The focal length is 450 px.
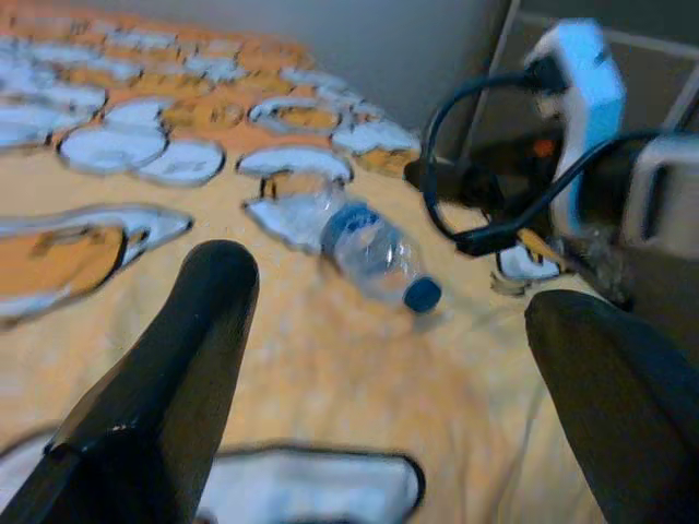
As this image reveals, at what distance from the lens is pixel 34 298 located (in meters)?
0.304

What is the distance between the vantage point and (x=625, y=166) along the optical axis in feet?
0.768

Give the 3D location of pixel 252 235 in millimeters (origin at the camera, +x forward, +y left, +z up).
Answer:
(419, 95, 25)

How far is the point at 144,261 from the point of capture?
14.15 inches

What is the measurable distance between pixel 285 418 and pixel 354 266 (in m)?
0.151

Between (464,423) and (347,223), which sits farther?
(347,223)

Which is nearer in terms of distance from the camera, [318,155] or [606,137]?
[606,137]

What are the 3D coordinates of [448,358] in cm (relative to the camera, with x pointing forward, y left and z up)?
(34.2, -7.3, -7.4)

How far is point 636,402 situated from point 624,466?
11 mm

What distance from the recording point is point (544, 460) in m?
0.316

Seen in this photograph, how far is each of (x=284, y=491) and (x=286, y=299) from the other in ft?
0.480

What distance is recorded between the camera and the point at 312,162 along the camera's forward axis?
587 millimetres

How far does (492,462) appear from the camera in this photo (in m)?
0.297

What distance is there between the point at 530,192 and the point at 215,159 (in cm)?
39.9

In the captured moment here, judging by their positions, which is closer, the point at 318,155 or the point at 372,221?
the point at 372,221

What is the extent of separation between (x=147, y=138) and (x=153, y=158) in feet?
0.224

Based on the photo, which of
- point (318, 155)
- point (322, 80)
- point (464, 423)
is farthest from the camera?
point (322, 80)

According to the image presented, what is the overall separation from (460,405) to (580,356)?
0.247 m

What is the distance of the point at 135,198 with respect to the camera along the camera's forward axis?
1.434 ft

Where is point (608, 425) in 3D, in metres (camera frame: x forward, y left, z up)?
(0.075, -0.044, -0.028)

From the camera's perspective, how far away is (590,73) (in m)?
0.242

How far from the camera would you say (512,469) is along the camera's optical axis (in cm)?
30.2

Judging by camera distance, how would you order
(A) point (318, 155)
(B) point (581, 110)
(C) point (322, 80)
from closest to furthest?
(B) point (581, 110), (A) point (318, 155), (C) point (322, 80)
